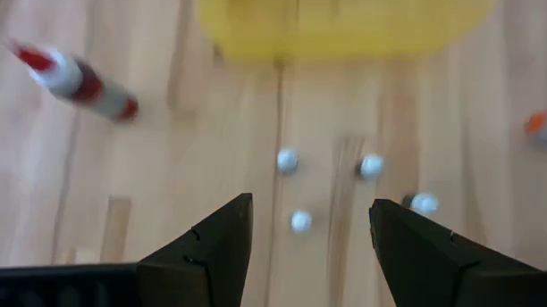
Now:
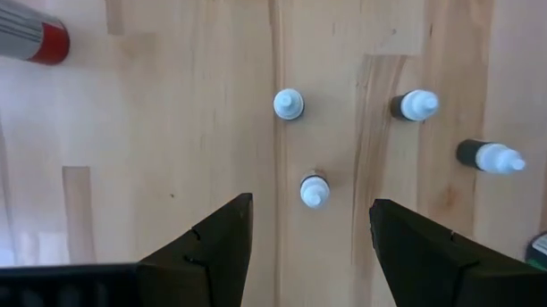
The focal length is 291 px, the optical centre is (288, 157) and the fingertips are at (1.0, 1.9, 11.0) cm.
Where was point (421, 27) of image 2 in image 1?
[375, 119]
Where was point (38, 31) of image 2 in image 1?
[119, 98]
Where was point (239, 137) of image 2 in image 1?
[249, 184]
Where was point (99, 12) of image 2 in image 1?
[163, 89]
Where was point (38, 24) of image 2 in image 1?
[120, 94]
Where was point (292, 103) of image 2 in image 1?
[291, 160]
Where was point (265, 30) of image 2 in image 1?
[274, 111]
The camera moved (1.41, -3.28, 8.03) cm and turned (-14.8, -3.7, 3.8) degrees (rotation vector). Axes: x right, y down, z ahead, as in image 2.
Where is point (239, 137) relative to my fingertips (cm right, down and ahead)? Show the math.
Match in image 1: (249, 184)
Lens distortion: small
With the camera's turn undone = (249, 184) rotated by (14.8, 3.7, -3.8) degrees = (267, 110)
Parallax in x = 267 - 239 = 28 px
Pixels from centre = 267 - 288 = -21 px
Depth = (focal length * move right - pixels from centre * move ahead) / parallax = (291 * 1.41 - (-21) * 8.03) / 28 = (410.31 - (-168.63)) / 28 = 578.94 / 28 = 20.7 cm
Right of the camera = (x - centre x) * depth / focal length = (239 - 288) * 20.7 / 291 = -3.5 cm
Down from the camera = (y - centre y) * depth / focal length = (137 - 157) * 20.7 / 291 = -1.4 cm
Offset = (right, down, depth) - fingertips = (-3.5, -1.4, 20.7) - (1.0, 1.9, 11.0) = (-4.5, -3.3, 9.7) cm
Would closing now pinch that exact spot? no
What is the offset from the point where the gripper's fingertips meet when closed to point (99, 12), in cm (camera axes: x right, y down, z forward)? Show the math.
Match in image 1: (163, 89)
Lens distortion: small
With the camera's turn undone = (163, 89) rotated by (14.8, 3.7, -3.8) degrees = (167, 15)
Parallax in x = 167 - 99 = 68 px
Pixels from centre = 167 - 288 = -121 px
Depth = (focal length * move right - pixels from centre * move ahead) / parallax = (291 * 1.41 - (-121) * 8.03) / 68 = (410.31 - (-971.63)) / 68 = 1381.94 / 68 = 20.3 cm
Right of the camera ≈ -13.4 cm
Down from the camera ≈ -10.3 cm
Offset = (right, down, depth) - fingertips = (-13.4, -10.3, 20.3) - (1.0, 1.9, 11.0) = (-14.4, -12.2, 9.3) cm
Would closing now pinch that exact spot? no
